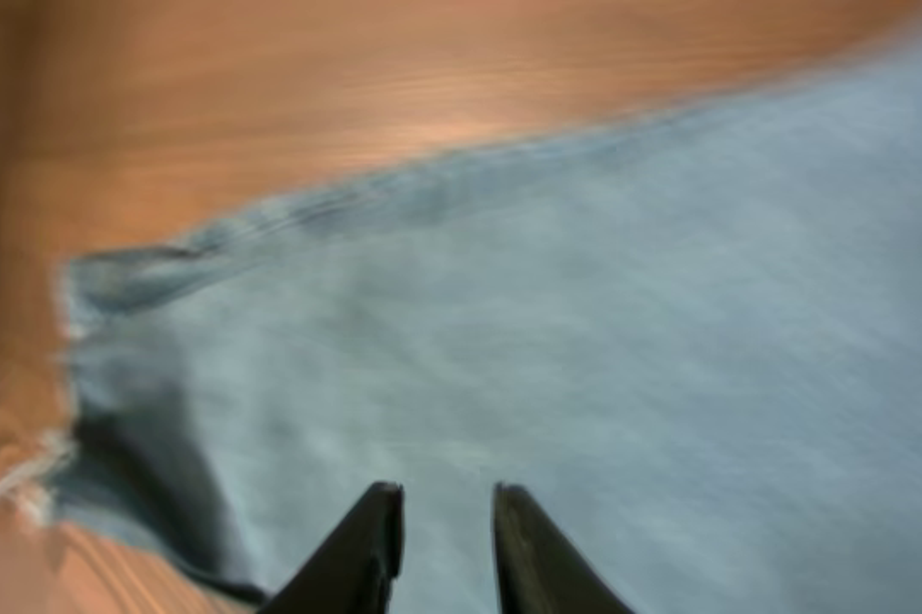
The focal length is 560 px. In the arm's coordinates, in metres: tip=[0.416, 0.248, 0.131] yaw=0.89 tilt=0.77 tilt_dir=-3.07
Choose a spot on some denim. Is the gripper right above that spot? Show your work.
Denim: at (644, 314)
Where the gripper would land: (649, 429)
Gap right in the picture ≈ -0.001 m
Gap up in the picture ≈ 0.044 m
Picture right, in the arm's axes = (cos(yaw), sin(yaw)) = (cos(0.89), sin(0.89)) = (0.629, 0.777)
Picture up, in the arm's axes = (-sin(yaw), cos(yaw)) = (-0.777, 0.629)
Move = gap right × picture right + gap up × picture up = -0.001 × (0.629, 0.777) + 0.044 × (-0.777, 0.629) = (-0.035, 0.027) m
New position = tip + move = (0.416, 0.248) + (-0.035, 0.027) = (0.381, 0.275) m
Length of the move = √((-0.035)² + 0.027²) = 0.044 m
Lined up (within 0.02 m)? 0.044 ≥ 0.02, so no
